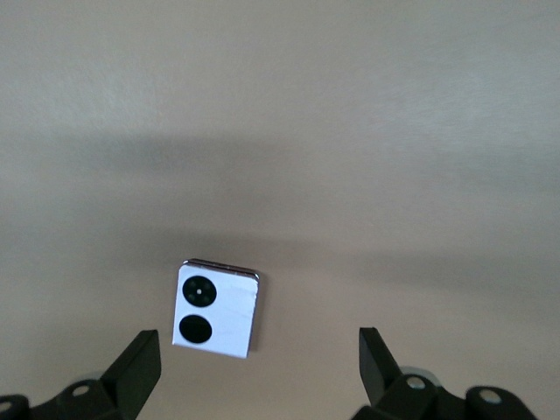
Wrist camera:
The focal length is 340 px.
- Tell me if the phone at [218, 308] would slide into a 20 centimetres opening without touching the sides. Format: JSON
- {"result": true}
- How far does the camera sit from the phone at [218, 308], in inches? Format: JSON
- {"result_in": 12.0}
